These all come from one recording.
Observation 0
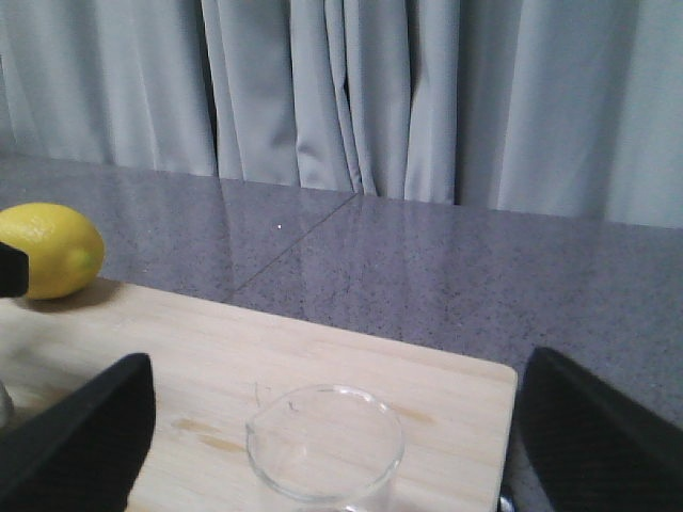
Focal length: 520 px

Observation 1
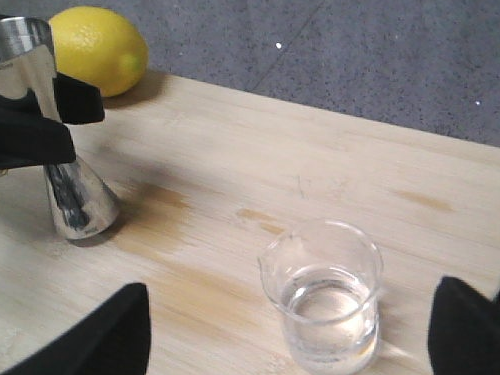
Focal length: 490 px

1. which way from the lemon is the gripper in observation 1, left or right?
right
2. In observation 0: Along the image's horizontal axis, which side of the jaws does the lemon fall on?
left
